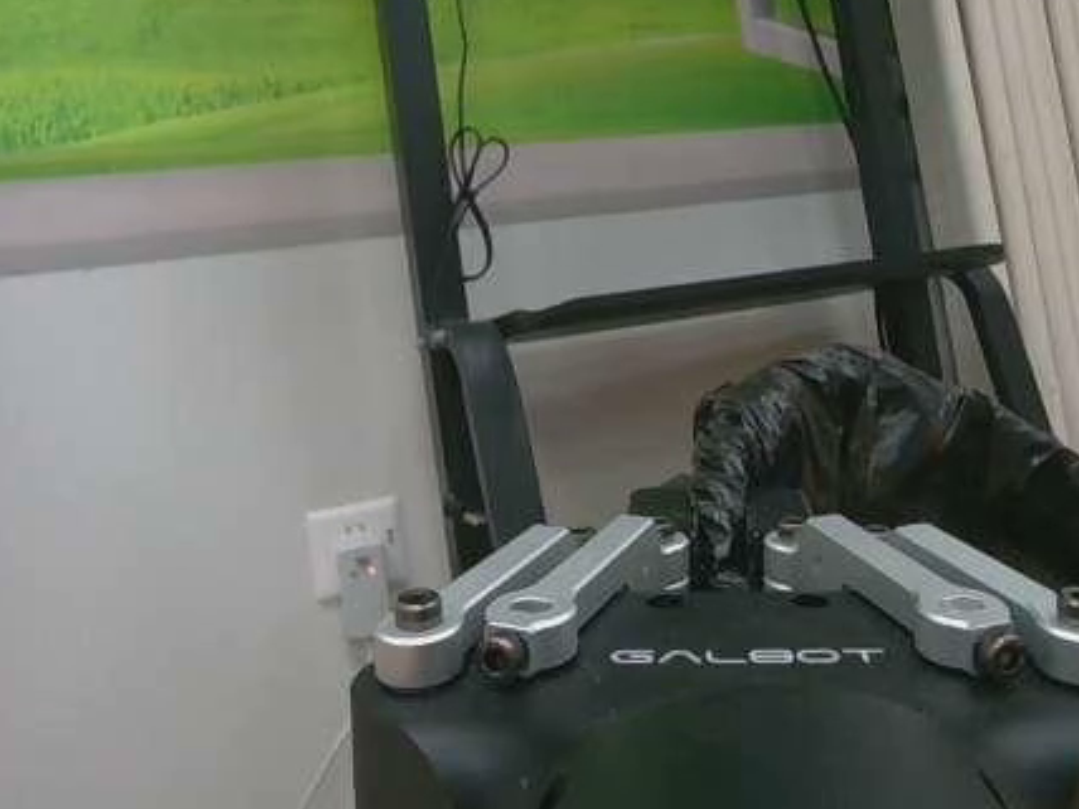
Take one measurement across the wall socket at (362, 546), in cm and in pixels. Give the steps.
True size ≈ 8.5 cm
Opposite edges: (311, 558), (403, 538)
Size in pixels = √((403 - 311)² + (558 - 538)²) = 94 px
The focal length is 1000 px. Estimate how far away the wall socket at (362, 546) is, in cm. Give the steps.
Distance = focal length × true size / size in pixels = 1000 × 8.5 / 94 = 90.4 cm
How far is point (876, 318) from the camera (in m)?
1.121
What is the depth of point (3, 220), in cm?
86.6
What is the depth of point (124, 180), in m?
0.908
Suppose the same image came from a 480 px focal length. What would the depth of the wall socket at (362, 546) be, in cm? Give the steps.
Distance = focal length × true size / size in pixels = 480 × 8.5 / 94 = 43.4 cm
